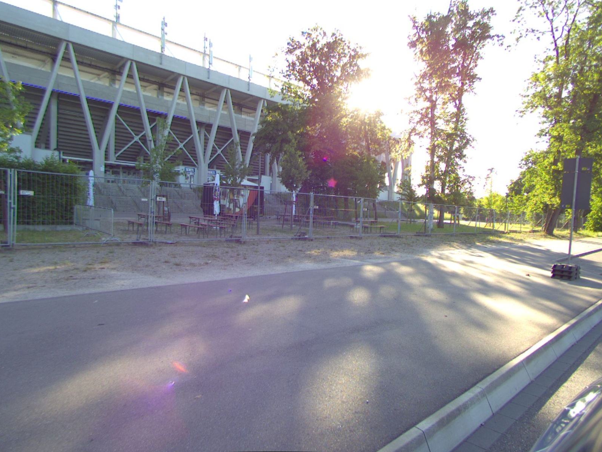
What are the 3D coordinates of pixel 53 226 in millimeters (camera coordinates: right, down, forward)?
(-9823, 26, 14177)

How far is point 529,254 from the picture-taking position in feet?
49.6

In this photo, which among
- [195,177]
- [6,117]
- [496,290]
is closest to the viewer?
[496,290]

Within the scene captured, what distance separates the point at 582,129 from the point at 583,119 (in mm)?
1679

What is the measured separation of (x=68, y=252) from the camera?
8.99 meters

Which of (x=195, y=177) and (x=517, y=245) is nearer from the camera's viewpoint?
(x=517, y=245)

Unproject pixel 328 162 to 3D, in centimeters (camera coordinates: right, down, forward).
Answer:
(256, -575, 3539)

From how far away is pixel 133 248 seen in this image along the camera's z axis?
10.2 m

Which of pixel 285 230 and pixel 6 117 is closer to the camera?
pixel 6 117

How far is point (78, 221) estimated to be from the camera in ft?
46.6

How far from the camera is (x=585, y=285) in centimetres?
858

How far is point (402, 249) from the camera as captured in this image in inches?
566

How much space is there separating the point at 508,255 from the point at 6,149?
18.0 metres

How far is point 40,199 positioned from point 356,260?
1230cm

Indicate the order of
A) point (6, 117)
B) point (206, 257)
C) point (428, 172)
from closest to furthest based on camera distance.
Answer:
point (206, 257) < point (6, 117) < point (428, 172)

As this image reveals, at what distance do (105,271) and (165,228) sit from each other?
12.4 meters

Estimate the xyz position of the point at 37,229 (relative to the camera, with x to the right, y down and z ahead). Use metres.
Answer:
(-10.09, 0.13, 13.68)

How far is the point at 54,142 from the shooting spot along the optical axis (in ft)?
167

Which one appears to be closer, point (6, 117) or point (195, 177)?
point (6, 117)

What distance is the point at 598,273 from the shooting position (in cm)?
1137

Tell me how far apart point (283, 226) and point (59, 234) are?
13991mm

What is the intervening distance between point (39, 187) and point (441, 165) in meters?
28.6

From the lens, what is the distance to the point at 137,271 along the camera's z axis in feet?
23.5
